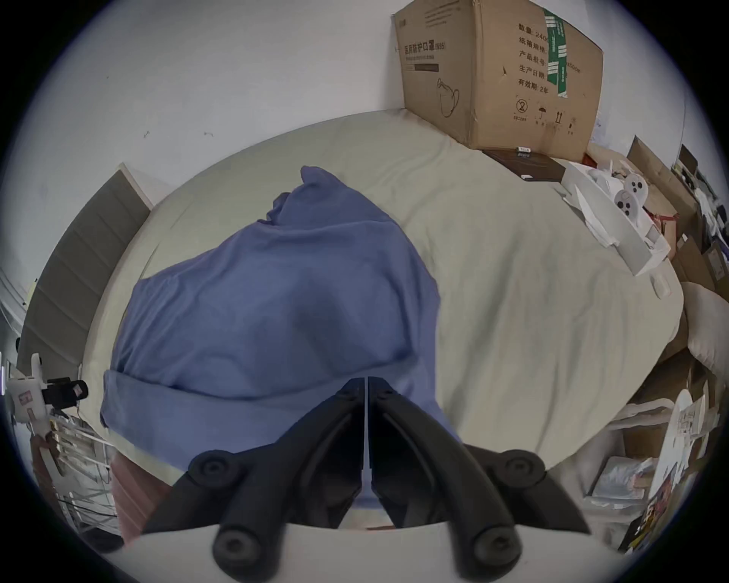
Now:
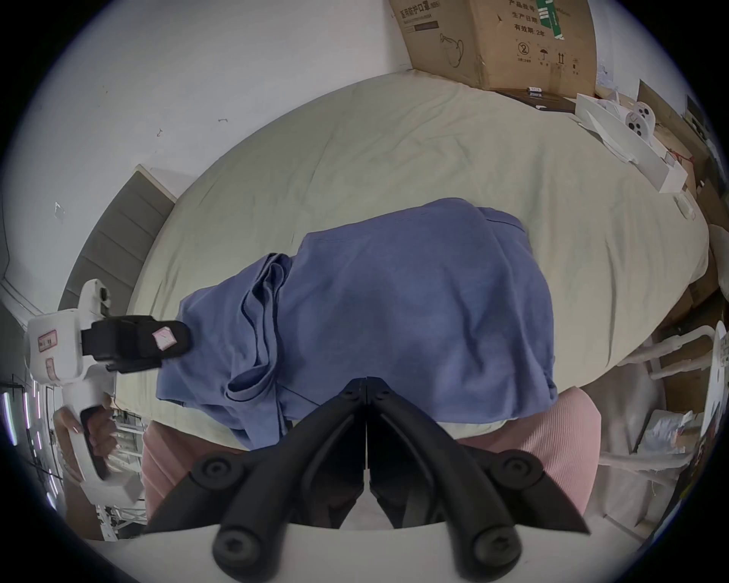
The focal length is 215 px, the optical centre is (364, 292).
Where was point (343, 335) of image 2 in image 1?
hidden
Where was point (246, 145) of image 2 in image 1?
[225, 169]
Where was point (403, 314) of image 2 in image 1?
hidden
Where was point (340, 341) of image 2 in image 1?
hidden
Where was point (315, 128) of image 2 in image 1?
[290, 172]
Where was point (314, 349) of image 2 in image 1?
hidden
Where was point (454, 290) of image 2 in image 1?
hidden
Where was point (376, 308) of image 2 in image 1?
hidden
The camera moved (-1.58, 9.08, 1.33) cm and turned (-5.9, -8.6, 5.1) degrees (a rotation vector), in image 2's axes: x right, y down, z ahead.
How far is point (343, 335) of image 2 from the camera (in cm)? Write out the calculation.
Match in image 1: hidden, so can't triangulate
Depth ≈ 15.3 cm
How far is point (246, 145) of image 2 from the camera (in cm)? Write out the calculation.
Match in image 1: (225, 169)
Lens distortion: too large to triangulate
Depth ≈ 66.3 cm
